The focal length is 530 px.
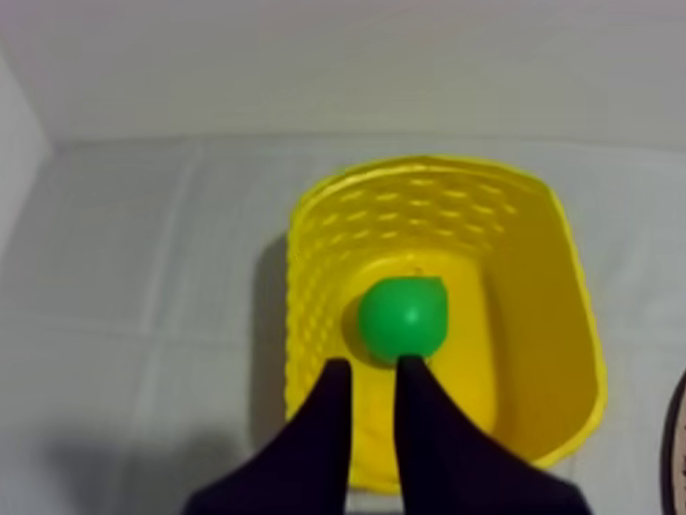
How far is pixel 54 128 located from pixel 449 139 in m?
0.478

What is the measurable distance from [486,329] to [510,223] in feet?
0.301

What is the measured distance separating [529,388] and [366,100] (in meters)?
0.320

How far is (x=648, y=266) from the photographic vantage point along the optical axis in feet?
1.485

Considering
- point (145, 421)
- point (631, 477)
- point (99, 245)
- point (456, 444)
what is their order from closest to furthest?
point (456, 444) < point (631, 477) < point (145, 421) < point (99, 245)

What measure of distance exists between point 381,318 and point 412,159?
119 millimetres

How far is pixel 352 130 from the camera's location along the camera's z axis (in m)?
0.554

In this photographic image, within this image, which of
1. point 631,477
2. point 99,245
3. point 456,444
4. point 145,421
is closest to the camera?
point 456,444

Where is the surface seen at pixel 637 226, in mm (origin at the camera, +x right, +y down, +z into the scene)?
(298, -32, 478)

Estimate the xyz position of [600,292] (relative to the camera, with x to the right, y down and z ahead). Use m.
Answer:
(0.236, 0.032, 0.445)

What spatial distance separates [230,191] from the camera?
0.533 m

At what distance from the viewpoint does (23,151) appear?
0.553 meters

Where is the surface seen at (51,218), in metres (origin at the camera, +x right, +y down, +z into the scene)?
(-0.336, -0.045, 0.542)

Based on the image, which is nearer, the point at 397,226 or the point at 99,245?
the point at 397,226

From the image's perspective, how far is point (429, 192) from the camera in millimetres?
405

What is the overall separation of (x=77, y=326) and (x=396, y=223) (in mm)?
317

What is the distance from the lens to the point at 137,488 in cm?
37.9

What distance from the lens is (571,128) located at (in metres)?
0.518

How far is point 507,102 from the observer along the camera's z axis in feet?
1.651

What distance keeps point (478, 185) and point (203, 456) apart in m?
0.303

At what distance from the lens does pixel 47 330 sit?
18.28 inches

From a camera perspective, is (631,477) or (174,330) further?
(174,330)
